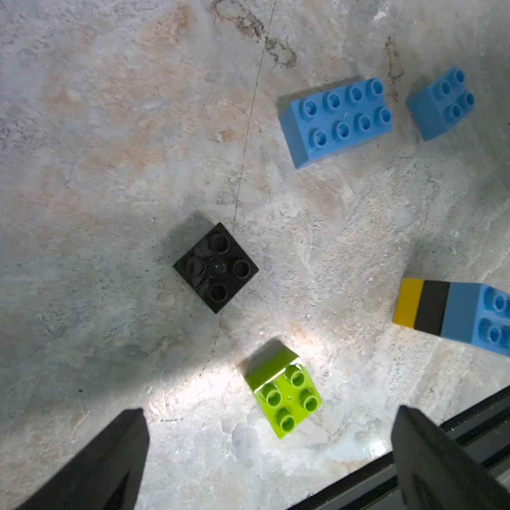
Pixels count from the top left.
1. From the camera's angle, does the black lego brick at pixel (215, 266) head right if it's pushed at the long blue brick at pixel (334, 119)?
Yes.
2. Which way would a fan aimed from the long blue brick at pixel (334, 119) at the black lego brick at pixel (215, 266) push the air, right or left as seen by the camera?
Left.
3. Which of the long blue brick at pixel (334, 119) or the black lego brick at pixel (215, 266) survives longer if the picture is cropped downward from its top?
The black lego brick.
